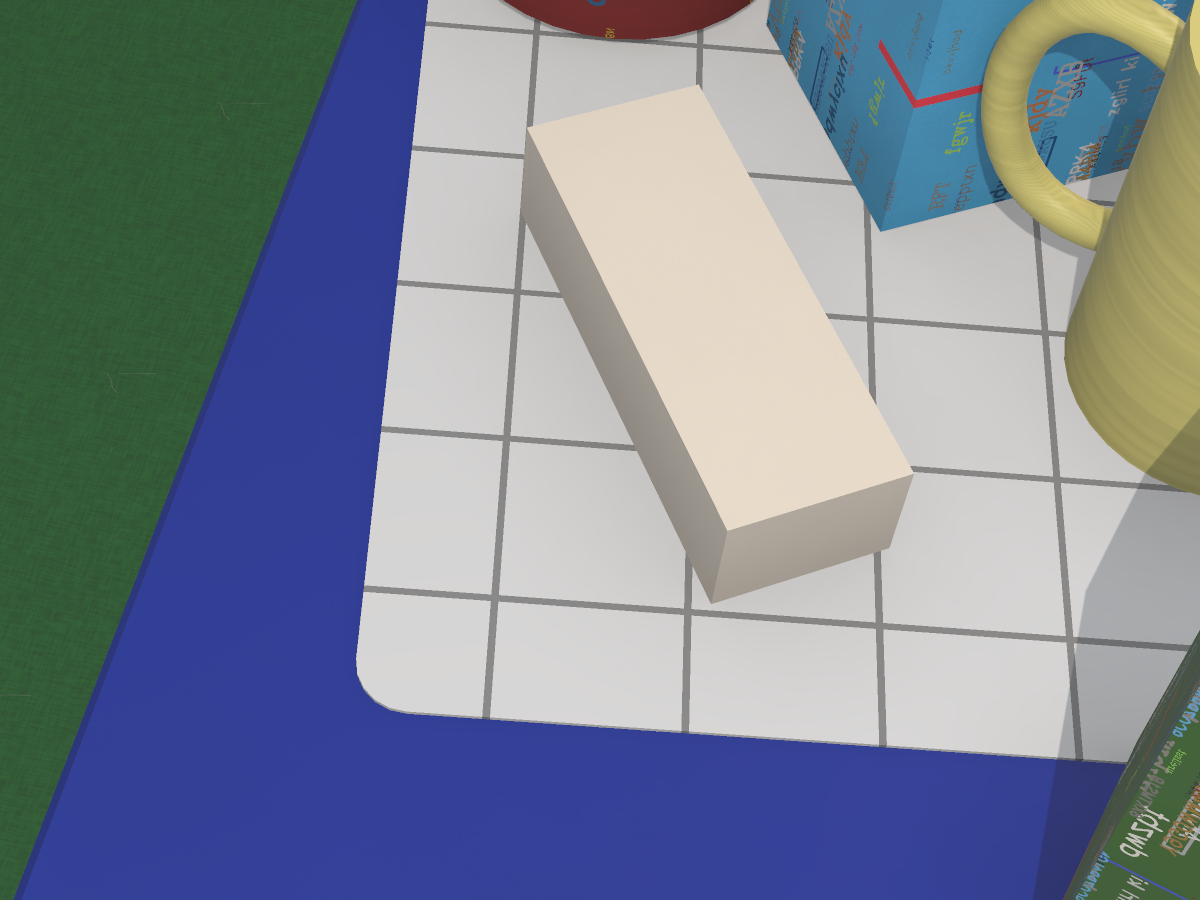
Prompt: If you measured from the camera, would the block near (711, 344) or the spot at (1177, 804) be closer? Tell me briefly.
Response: Going with the spot at (1177, 804).

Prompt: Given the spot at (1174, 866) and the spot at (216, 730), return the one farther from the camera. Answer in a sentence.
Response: That would be the spot at (216, 730).

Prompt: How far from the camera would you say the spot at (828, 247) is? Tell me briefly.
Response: Somewhere near 55.7 centimetres.

